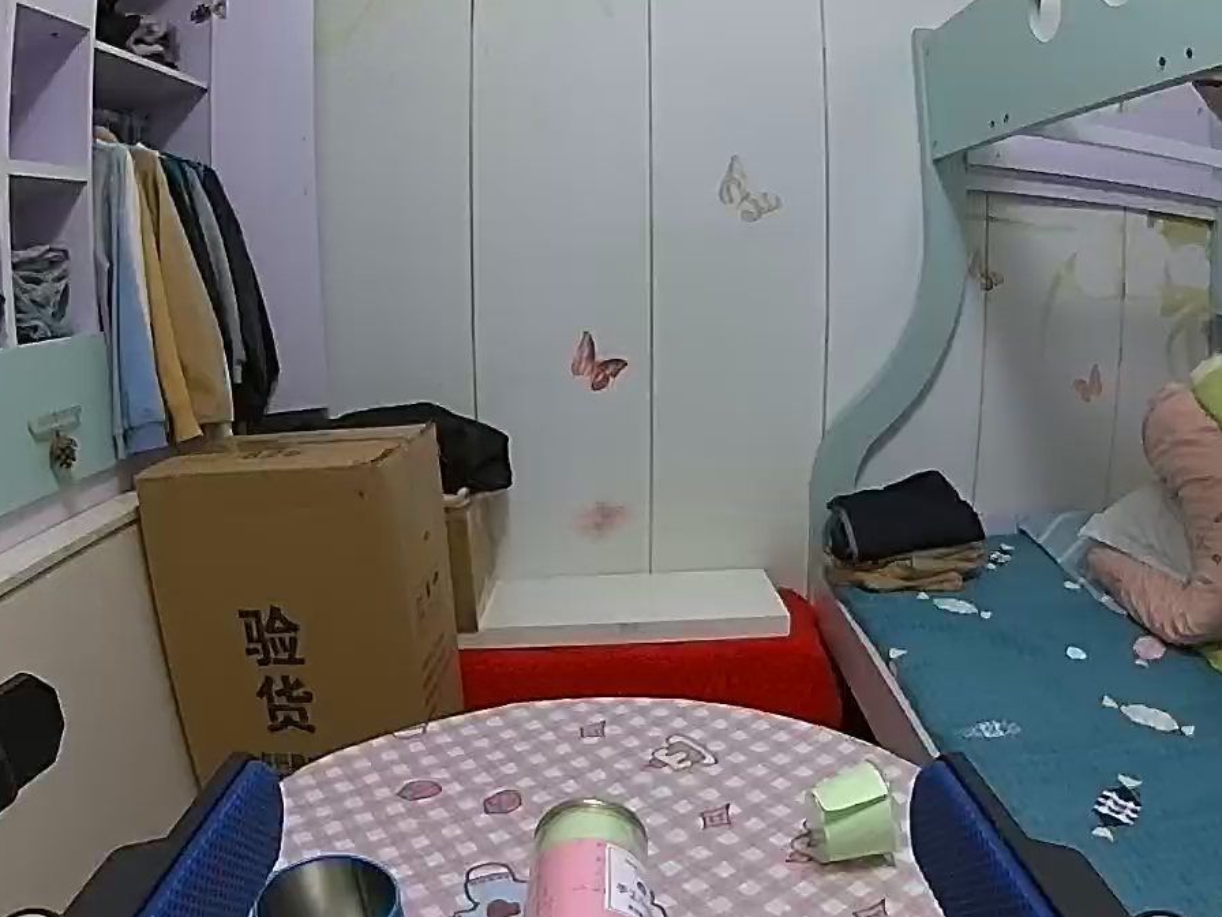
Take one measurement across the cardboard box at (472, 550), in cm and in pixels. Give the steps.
Real size ≈ 28.5 cm
Edges: (469, 632), (475, 493)
Size in pixels = √((475 − 469)² + (632 − 493)²) = 139 px
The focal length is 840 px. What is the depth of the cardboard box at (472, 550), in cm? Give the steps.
Depth = focal length × real size / size in pixels = 840 × 28.5 / 139 = 172.2 cm
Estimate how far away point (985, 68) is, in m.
1.304
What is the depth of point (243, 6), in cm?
152.9
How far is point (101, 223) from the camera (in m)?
1.228
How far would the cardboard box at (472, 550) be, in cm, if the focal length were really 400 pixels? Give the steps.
Depth = focal length × real size / size in pixels = 400 × 28.5 / 139 = 82.0 cm
